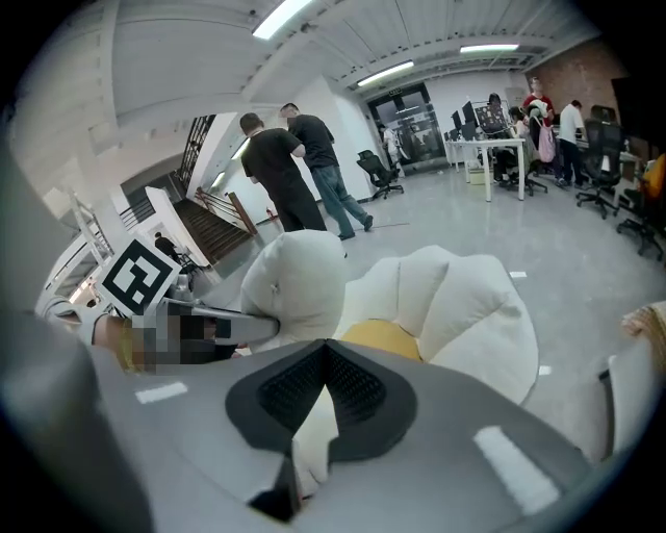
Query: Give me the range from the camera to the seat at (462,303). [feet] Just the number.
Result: 1.0
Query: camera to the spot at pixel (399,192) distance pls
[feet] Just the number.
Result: 9.8
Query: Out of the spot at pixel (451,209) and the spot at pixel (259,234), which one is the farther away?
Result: spot at pixel (259,234)
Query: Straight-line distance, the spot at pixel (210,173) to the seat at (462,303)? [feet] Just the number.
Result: 21.3
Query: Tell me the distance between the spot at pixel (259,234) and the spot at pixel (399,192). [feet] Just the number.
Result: 11.1
